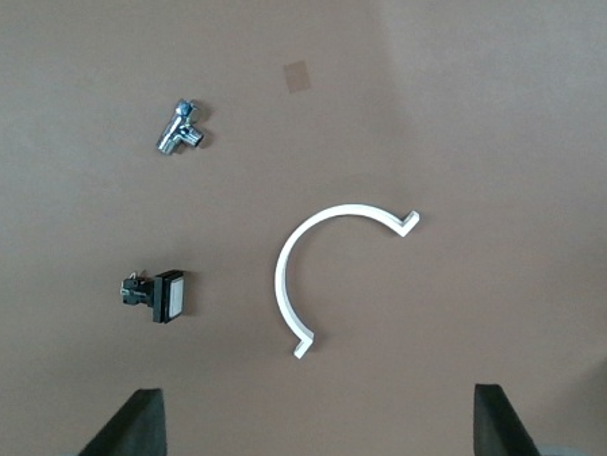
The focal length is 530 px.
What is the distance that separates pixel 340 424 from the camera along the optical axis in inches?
23.59

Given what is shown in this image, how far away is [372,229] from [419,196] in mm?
61

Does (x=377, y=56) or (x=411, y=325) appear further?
(x=411, y=325)

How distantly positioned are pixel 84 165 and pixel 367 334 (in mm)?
356

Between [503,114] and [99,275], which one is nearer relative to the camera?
[503,114]

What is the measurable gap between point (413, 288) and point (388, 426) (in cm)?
16.1

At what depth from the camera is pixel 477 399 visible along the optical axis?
142mm

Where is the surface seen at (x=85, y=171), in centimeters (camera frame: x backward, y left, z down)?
(-58.3, 23.3, -6.2)

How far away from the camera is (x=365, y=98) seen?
1.776ft

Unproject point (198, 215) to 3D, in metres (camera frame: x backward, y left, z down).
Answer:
(-0.579, 0.112, -0.014)

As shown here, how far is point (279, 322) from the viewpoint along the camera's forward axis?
58.8 centimetres

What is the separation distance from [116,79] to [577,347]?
578 mm

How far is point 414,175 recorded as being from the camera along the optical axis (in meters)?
0.548

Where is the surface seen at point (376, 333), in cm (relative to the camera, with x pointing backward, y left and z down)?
(-57.9, -8.1, 11.6)

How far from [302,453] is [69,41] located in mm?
516

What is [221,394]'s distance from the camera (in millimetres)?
607

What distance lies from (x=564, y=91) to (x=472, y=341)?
287 millimetres

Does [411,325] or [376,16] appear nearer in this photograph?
[376,16]

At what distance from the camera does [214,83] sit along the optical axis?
0.555 meters

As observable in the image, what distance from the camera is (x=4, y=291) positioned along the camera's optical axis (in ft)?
2.013

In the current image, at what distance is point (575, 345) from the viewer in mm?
559
